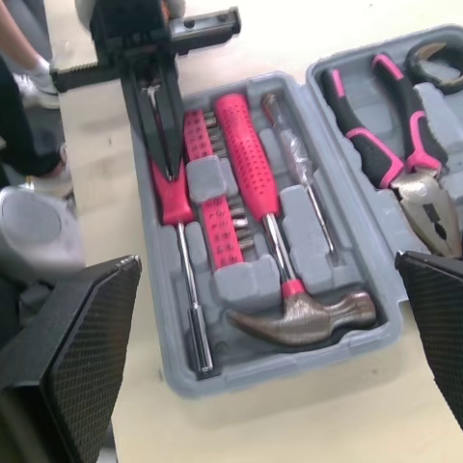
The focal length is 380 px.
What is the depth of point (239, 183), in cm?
23.2
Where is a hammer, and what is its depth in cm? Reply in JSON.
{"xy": [309, 322], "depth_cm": 19.0}
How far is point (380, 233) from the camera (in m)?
0.204
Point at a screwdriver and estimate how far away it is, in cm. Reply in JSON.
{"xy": [177, 214], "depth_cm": 22.1}
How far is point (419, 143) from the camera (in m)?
0.225
